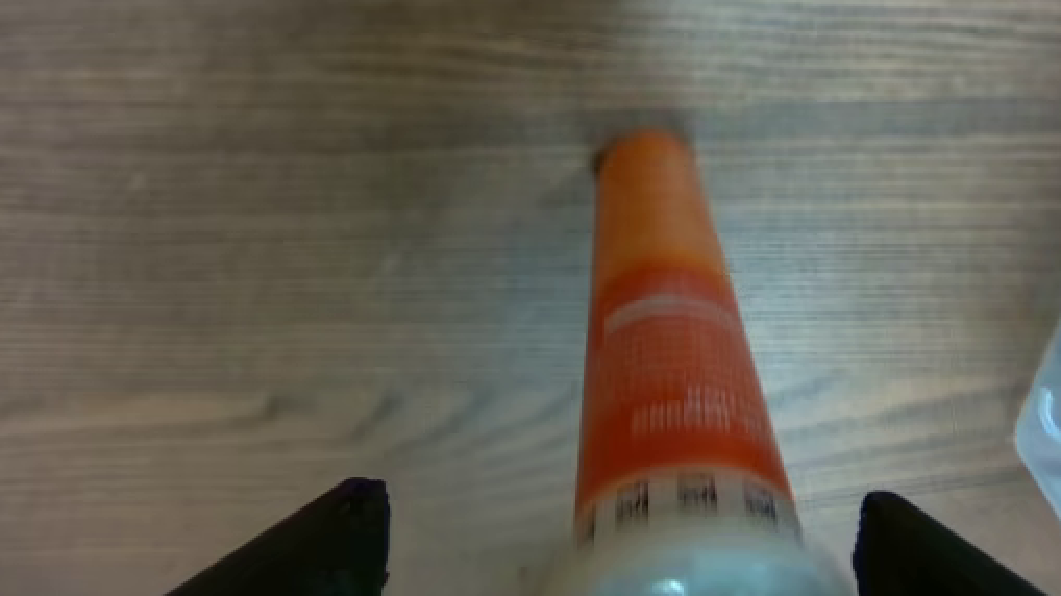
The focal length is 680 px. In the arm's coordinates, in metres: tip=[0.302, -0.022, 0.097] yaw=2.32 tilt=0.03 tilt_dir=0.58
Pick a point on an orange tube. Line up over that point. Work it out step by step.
Orange tube: pixel (674, 428)
Spot straight below the gripper: (620, 210)
Offset right in the image ≈ 0.008 m
Offset up in the image ≈ 0.016 m, ignoring height (the point only appears below the landing spot because of the viewpoint)
Image right, in the arm's axes = (cos(yaw), sin(yaw)) = (cos(2.32), sin(2.32)) = (-0.681, 0.732)
Image up, in the arm's axes = (-sin(yaw), cos(yaw)) = (-0.732, -0.681)
Move = offset right × image right + offset up × image up = 0.008 × (-0.681, 0.732) + 0.016 × (-0.732, -0.681) = (-0.017, -0.005) m
Target = tip + move = (0.302, -0.022) + (-0.017, -0.005) = (0.285, -0.027) m
Length of the move = √((-0.017)² + (-0.005)²) = 0.018 m
Lined up before moving (within 0.02 m)? 0.018 < 0.02, so yes
